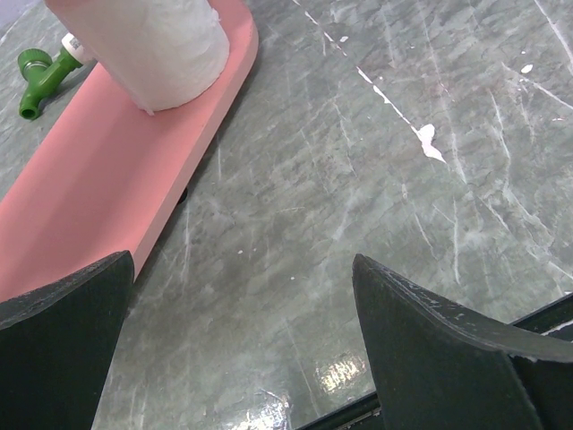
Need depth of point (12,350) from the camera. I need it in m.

0.073 m.

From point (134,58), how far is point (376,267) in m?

0.253 m.

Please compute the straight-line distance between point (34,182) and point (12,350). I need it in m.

0.323 m.

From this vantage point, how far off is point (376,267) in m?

0.129 m.

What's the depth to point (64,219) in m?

0.304 m.

